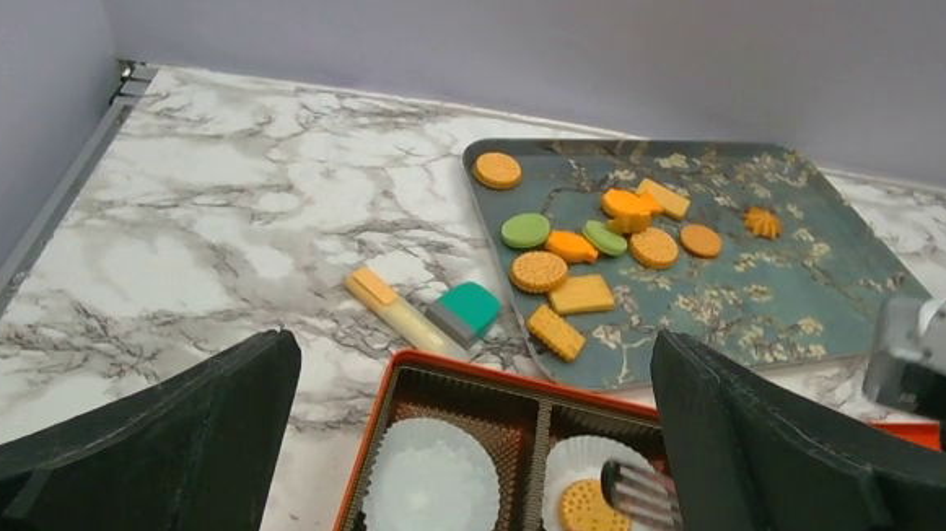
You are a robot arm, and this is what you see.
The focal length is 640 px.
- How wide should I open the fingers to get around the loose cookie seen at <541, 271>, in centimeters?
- 5.0 cm, roughly.
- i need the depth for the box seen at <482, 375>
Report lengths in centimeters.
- It's roughly 42.5 cm from the lens.
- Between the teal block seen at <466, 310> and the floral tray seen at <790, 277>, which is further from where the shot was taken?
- The floral tray is more distant.
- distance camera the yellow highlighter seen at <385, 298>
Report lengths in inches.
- The camera is 19.7 in from the yellow highlighter seen at <385, 298>.
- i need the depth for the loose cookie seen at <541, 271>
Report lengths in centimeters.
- The loose cookie seen at <541, 271> sits about 54.6 cm away.
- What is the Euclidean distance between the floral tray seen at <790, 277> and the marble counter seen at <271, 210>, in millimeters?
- Around 502 mm.
